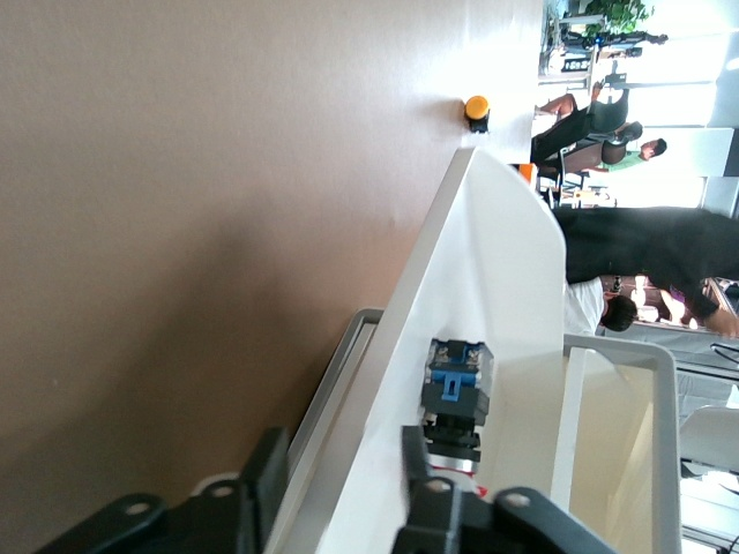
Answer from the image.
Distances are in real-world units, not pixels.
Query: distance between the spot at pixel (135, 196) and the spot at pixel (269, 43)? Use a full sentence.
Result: Measured in 3D, the distance from the spot at pixel (135, 196) to the spot at pixel (269, 43) is 15.0 cm.
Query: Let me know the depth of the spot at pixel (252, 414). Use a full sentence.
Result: The spot at pixel (252, 414) is at a depth of 33.9 cm.
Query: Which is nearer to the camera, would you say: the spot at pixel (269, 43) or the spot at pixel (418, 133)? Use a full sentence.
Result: Between the spot at pixel (418, 133) and the spot at pixel (269, 43), the nearer to the camera turns out to be the spot at pixel (269, 43).
